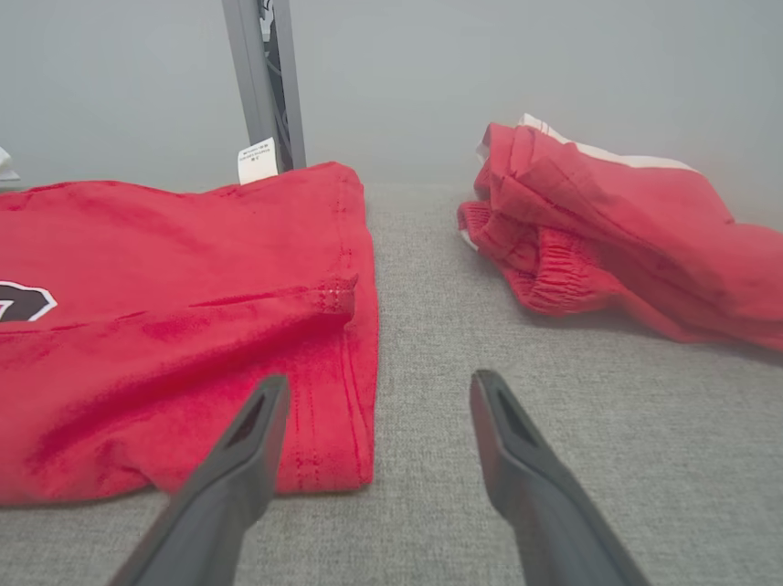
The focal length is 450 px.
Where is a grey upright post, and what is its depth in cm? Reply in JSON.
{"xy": [258, 73], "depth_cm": 52.8}
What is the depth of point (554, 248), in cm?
18.6
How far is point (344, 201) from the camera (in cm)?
26.2
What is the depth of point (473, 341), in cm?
18.9
